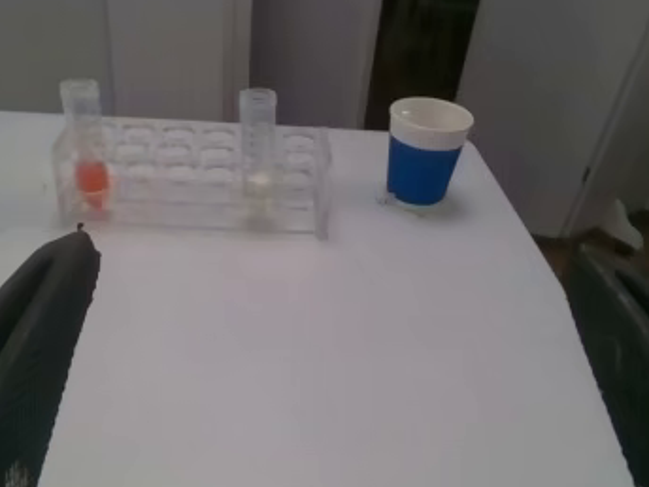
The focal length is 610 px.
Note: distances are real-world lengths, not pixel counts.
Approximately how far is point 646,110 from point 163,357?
1.655 meters

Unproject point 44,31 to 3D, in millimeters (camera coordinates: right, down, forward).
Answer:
(-631, -477, 1362)

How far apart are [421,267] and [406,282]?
28 mm

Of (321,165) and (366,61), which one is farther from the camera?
(366,61)

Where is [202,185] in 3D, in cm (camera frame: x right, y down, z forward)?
(-10.7, -5.0, 53.5)

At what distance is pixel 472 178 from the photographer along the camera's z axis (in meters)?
0.685

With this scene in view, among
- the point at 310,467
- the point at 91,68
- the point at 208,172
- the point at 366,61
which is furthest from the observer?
the point at 91,68

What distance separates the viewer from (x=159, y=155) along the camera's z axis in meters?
0.524

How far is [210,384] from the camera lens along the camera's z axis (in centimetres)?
39.8

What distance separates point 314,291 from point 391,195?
0.555 feet

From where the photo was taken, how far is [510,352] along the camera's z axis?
45.8 cm

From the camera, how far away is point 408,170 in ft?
1.932

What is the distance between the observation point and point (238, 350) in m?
0.427

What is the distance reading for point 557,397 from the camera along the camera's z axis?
42.6 centimetres

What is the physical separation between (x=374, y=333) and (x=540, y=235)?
1524 millimetres

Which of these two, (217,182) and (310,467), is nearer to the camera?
(310,467)

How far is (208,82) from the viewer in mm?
1205

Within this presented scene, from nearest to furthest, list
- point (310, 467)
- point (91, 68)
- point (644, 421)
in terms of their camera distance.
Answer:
1. point (644, 421)
2. point (310, 467)
3. point (91, 68)

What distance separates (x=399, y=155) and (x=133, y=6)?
924 mm

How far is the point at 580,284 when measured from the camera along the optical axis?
118mm

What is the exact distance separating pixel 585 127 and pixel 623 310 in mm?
1711

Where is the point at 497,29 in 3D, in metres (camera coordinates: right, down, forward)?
(0.425, -0.529, 1.593)

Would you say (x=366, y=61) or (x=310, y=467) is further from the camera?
(x=366, y=61)
